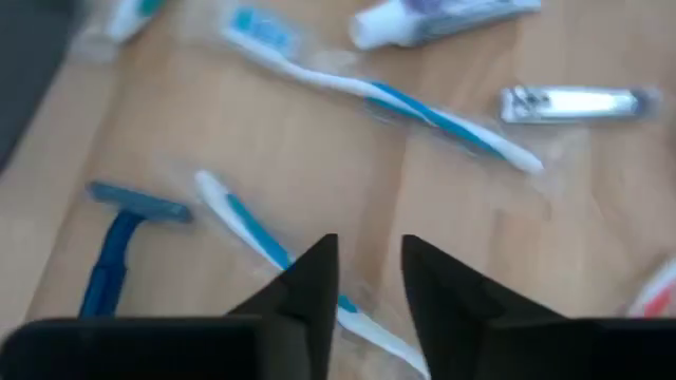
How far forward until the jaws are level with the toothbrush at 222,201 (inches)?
Measured along the approach axis, the fingertips are short of the toothbrush at 222,201 by 1.5 inches.

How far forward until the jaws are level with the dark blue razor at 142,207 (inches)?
Measured along the approach axis, the fingertips are short of the dark blue razor at 142,207 by 1.2 inches.

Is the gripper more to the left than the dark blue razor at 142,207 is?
Nope

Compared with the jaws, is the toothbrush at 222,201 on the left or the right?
In this image, the toothbrush at 222,201 sits on the gripper's left.

